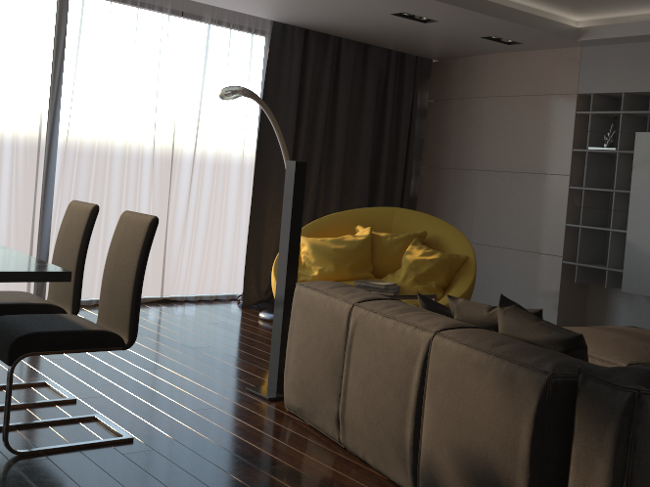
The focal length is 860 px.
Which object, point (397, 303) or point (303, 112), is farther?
point (303, 112)

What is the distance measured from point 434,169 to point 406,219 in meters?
1.98

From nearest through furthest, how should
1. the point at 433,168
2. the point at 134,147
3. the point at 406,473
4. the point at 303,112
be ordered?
the point at 406,473, the point at 134,147, the point at 303,112, the point at 433,168

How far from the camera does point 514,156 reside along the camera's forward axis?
7.63 m

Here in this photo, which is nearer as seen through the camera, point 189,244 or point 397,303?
point 397,303

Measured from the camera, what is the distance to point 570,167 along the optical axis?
7075mm

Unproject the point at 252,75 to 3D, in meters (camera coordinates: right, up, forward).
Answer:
(-0.66, 1.54, 8.05)

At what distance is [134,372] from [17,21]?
9.96ft

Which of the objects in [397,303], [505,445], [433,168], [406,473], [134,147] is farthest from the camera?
[433,168]

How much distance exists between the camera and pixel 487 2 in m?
6.18

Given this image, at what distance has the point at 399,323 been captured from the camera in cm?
345

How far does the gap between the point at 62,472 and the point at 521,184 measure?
5073 millimetres

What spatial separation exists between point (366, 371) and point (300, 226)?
1.33 meters

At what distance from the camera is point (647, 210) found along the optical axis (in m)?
6.41

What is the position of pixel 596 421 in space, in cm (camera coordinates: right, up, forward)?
(78, -52, 242)

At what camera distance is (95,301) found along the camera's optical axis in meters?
7.39

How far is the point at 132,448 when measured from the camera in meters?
3.81

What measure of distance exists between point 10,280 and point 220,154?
4.71 m

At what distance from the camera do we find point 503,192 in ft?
25.4

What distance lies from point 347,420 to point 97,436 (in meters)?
1.08

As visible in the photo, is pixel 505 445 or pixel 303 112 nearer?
pixel 505 445

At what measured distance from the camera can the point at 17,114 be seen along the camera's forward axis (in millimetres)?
6828

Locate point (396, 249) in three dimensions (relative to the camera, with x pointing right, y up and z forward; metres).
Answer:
(0.55, -0.05, 6.57)
